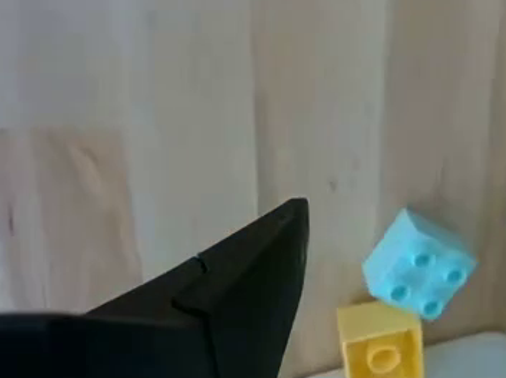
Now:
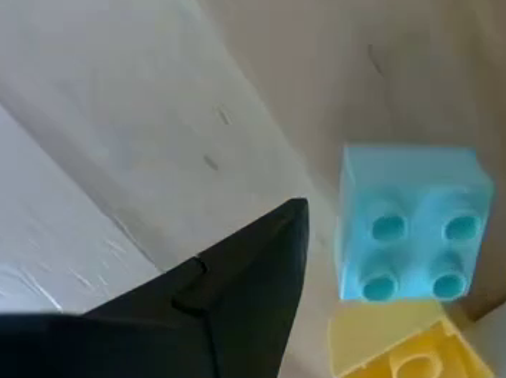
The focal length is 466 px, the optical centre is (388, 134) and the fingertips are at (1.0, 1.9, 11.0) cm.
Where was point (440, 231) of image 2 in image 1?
[444, 274]
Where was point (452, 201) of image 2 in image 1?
[461, 258]
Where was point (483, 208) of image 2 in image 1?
[474, 268]
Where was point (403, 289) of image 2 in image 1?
[410, 299]
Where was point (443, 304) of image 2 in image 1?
[421, 319]
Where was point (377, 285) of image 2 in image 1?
[399, 290]
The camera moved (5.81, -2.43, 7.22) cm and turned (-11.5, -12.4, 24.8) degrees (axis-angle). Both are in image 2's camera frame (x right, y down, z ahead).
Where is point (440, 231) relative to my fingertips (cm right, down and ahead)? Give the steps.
In image 1: (444, 274)
Lens distortion: small
Corrected for the turn = (444, 274) rotated by (11.5, 12.4, -24.8) degrees = (580, 126)
Disparity in x = 580 − 440 = 140 px
Pixels from centre = 580 − 388 = 192 px
Depth = (focal length × move right − pixels from centre × move ahead) ÷ disparity = (466 × 5.81 − 192 × 7.22) ÷ 140 = (2707.46 − 1386.24) ÷ 140 = 1321.22 ÷ 140 = 9.4 cm
Right of the camera = (x − centre x) × depth ÷ focal length = (440 − 388) × 9.4 ÷ 466 = 1.0 cm
Down from the camera = (y − centre y) × depth ÷ focal length = (231 − 134) × 9.4 ÷ 466 = 2.0 cm
Offset = (right, down, depth) − fingertips = (1.0, 2.0, 9.4) − (1.0, 1.9, 11.0) = (0.0, 0.1, -1.6) cm
Would closing now pinch that exact spot? yes
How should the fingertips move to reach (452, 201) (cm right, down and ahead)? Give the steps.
In image 1: (461, 258)
Lens distortion: small
Corrected for the turn = (461, 258) rotated by (11.5, 12.4, -24.8) degrees = (592, 104)
Disparity in x = 592 − 452 = 140 px
Pixels from centre = 592 − 388 = 204 px
Depth = (focal length × move right − pixels from centre × move ahead) ÷ disparity = (466 × 5.81 − 204 × 7.22) ÷ 140 = (2707.46 − 1472.88) ÷ 140 = 1234.58 ÷ 140 = 8.8 cm
Right of the camera = (x − centre x) × depth ÷ focal length = (452 − 388) × 8.8 ÷ 466 = 1.2 cm
Down from the camera = (y − centre y) × depth ÷ focal length = (201 − 134) × 8.8 ÷ 466 = 1.3 cm
Offset = (right, down, depth) − fingertips = (1.2, 1.3, 8.8) − (1.0, 1.9, 11.0) = (0.2, -0.6, -2.2) cm
Would closing now pinch that exact spot? maybe
